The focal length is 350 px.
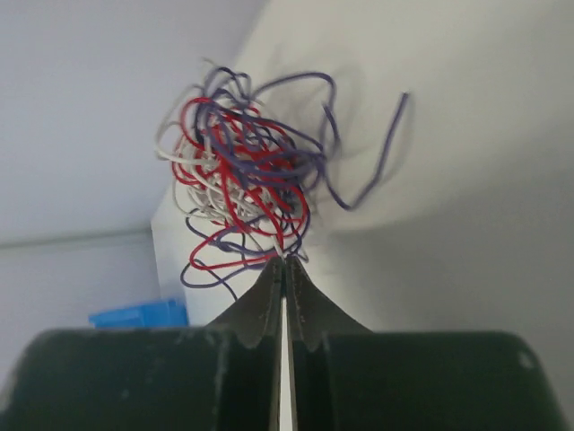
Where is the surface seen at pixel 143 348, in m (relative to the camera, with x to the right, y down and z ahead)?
(-0.014, 0.012, 0.033)

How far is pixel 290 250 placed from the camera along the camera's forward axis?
0.19m

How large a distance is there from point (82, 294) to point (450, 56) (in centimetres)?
72.6

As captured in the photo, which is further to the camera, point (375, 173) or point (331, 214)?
point (331, 214)

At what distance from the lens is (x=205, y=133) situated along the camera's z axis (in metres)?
0.16

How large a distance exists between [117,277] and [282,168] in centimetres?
63.4

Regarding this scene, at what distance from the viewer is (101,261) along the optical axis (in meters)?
0.68

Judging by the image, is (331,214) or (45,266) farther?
(45,266)

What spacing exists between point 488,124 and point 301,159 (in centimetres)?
8.8

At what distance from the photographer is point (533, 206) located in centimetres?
9.3

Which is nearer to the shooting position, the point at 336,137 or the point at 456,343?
the point at 456,343

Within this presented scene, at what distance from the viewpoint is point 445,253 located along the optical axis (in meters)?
0.12

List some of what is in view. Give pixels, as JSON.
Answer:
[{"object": "cables", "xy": [246, 171]}]

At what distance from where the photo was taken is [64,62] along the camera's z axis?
0.729 feet

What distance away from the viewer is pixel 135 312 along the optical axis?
43.1 cm

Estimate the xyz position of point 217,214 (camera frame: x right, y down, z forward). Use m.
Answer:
(-0.037, -0.003, 0.184)

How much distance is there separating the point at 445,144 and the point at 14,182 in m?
0.46

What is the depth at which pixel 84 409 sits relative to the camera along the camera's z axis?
0.03 meters
